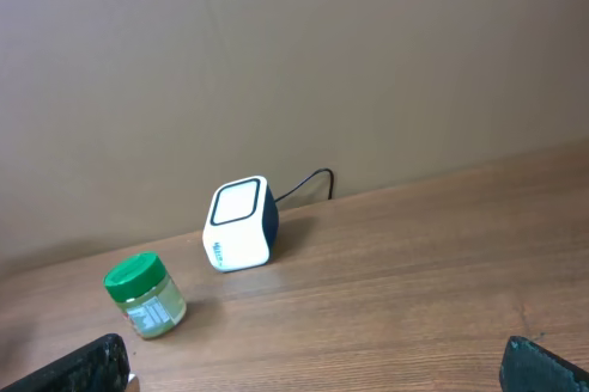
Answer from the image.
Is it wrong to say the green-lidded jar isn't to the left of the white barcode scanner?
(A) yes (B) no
A
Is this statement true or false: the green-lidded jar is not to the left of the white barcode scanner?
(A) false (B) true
A
